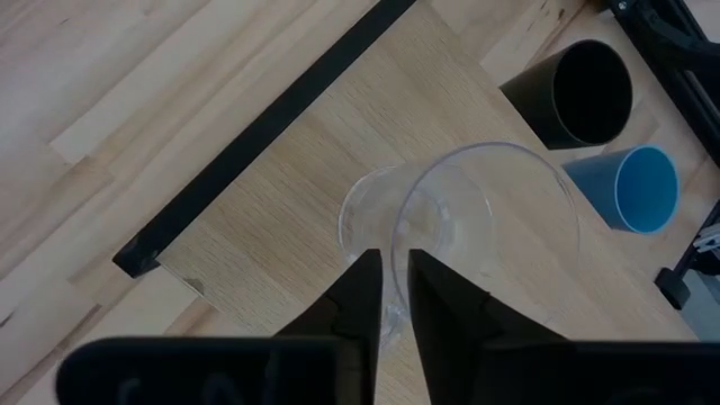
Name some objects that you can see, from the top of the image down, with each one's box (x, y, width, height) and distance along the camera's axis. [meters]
1. black metal bar: [112, 0, 303, 277], 0.134 m
2. wooden board: [159, 3, 534, 401], 0.180 m
3. black cup: [501, 39, 131, 111], 0.306 m
4. blue cup: [564, 145, 116, 89], 0.358 m
5. black metal bar: [655, 200, 65, 109], 0.473 m

